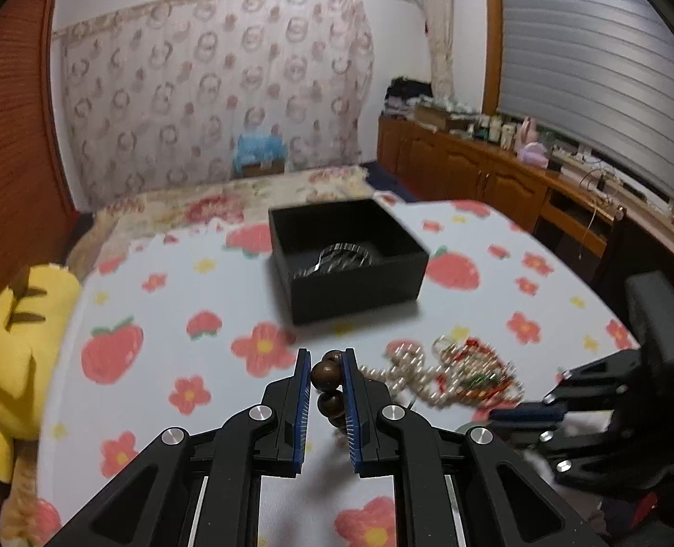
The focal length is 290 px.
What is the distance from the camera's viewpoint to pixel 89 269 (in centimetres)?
64.5

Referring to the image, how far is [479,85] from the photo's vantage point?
60.67 inches

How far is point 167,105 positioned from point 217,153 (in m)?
0.539

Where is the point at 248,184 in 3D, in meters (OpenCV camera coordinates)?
(-0.418, -0.428, 1.278)

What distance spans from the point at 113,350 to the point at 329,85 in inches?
85.73

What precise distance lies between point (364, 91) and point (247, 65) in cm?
91.1

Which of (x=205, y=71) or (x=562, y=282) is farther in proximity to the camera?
(x=205, y=71)

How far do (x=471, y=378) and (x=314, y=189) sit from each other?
3.846ft

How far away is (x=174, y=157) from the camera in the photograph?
1685mm

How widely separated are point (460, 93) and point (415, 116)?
474mm

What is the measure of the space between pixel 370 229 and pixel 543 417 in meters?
0.279

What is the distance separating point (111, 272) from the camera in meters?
0.303

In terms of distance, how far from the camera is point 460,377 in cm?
20.3

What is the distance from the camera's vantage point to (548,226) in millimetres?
1159

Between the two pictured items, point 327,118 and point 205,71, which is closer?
point 205,71

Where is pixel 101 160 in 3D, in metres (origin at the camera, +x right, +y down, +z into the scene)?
(-1.664, -0.838, 1.413)

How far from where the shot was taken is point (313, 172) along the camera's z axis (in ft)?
4.669

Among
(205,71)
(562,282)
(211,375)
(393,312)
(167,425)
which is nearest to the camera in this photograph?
(167,425)

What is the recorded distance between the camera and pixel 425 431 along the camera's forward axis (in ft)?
0.218

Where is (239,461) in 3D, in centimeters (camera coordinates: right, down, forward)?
(-2.3, 4.6, 5.6)

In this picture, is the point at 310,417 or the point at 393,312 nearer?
the point at 310,417

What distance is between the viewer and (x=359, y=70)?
179.1cm

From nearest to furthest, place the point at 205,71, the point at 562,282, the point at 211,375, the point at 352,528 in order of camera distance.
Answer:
1. the point at 352,528
2. the point at 211,375
3. the point at 562,282
4. the point at 205,71
